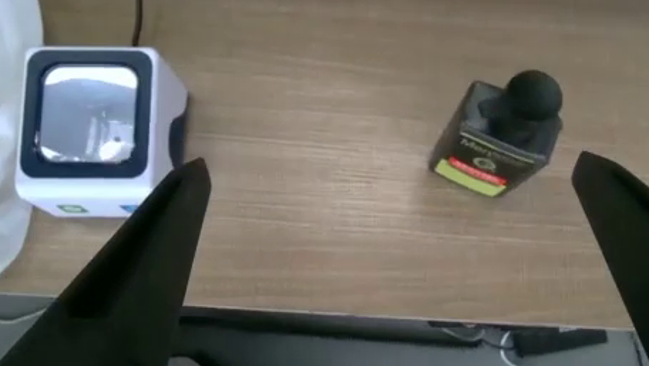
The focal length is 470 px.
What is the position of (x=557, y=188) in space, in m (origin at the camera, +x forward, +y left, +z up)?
(0.376, -0.194, -0.005)

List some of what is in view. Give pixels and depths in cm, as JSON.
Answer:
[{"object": "black bottle", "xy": [494, 147], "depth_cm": 28.3}]

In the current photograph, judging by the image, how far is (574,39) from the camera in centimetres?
41.5

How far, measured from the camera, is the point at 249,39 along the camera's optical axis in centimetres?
41.8

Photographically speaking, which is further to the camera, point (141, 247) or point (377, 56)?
point (377, 56)

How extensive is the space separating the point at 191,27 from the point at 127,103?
0.407 ft

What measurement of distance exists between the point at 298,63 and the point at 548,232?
254 mm

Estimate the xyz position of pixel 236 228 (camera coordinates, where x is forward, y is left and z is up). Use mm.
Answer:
(370, 68, -36)

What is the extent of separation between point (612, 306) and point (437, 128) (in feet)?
0.650

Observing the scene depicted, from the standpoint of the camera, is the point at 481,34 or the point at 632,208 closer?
the point at 632,208

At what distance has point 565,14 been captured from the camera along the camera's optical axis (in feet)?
1.387

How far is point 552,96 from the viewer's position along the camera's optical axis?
243 millimetres

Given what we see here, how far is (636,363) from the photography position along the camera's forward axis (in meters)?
0.984

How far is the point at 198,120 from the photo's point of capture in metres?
0.396

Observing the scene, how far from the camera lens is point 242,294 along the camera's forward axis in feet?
1.170

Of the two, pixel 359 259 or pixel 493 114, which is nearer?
pixel 493 114

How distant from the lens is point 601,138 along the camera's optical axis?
38.8 cm
